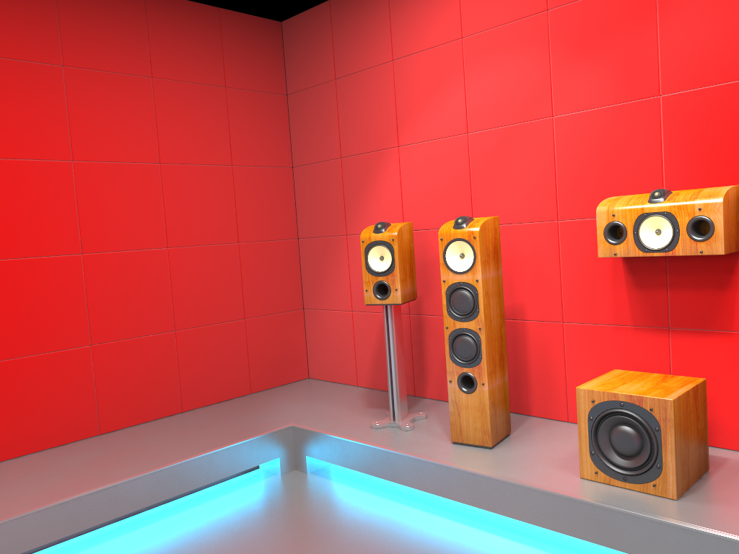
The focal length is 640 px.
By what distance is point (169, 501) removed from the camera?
3.17m

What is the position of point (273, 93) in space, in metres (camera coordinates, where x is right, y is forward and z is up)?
(-0.65, 4.37, 1.25)

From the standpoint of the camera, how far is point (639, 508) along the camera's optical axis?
2.19 m

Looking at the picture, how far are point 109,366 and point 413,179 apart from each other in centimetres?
201

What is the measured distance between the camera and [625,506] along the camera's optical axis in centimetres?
222

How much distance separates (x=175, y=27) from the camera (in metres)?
3.85

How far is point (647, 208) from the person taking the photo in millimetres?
2578

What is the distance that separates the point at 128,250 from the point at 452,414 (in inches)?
80.3

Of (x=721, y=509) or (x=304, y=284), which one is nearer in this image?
(x=721, y=509)

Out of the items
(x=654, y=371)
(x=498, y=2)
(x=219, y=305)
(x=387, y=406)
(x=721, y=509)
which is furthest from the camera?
(x=219, y=305)

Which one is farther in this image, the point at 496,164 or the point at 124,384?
the point at 124,384

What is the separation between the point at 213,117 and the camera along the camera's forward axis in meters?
4.03

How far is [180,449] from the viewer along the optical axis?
318 centimetres

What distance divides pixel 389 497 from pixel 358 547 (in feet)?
1.59

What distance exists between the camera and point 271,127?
172 inches

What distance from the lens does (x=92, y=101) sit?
11.5 feet

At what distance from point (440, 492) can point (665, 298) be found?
1.29 meters

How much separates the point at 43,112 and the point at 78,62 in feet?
1.15

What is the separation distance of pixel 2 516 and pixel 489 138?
2774 millimetres

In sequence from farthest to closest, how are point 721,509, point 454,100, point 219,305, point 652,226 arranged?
point 219,305, point 454,100, point 652,226, point 721,509

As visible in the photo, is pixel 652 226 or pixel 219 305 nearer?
pixel 652 226

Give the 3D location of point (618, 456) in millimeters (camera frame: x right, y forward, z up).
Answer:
(925, 2380, -667)

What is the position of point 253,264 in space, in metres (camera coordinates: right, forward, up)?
(-0.77, 4.25, 0.08)
